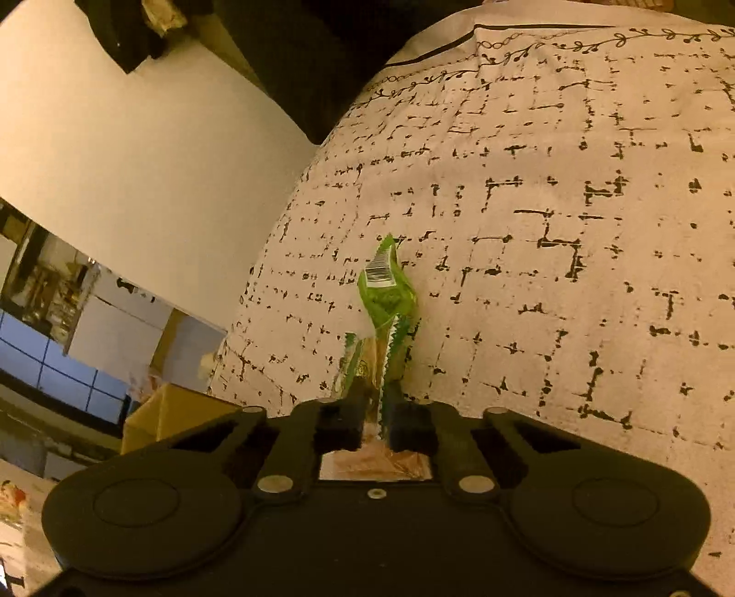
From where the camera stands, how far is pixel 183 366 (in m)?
1.704

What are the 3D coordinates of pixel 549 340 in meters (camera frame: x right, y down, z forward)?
(0.077, 0.017, 0.139)

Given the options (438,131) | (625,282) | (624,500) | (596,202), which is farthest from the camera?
(438,131)

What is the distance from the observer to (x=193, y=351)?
1661 mm

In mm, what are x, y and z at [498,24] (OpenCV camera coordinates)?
(117, -269, 234)

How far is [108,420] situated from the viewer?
84.44 inches

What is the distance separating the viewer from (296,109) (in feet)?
1.444

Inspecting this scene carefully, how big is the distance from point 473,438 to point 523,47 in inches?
11.99

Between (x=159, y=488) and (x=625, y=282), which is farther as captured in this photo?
(x=625, y=282)

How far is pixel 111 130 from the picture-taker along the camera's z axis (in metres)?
0.801

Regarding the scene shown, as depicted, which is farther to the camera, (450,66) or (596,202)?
(450,66)

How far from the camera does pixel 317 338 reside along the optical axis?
0.255 meters

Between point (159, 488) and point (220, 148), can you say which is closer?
point (159, 488)

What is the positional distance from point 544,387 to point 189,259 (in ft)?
4.072

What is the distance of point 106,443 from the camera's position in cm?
204.8

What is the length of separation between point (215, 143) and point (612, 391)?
4.412 ft

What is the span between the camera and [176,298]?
1091 millimetres

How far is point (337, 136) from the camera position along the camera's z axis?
0.366 m

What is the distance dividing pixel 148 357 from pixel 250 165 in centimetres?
164.4

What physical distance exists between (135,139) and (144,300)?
4.581 ft

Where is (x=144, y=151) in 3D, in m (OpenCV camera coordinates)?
(-0.812, -0.526, 0.905)

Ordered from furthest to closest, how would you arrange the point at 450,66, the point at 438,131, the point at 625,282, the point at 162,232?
the point at 162,232 → the point at 450,66 → the point at 438,131 → the point at 625,282

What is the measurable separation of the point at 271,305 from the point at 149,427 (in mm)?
181
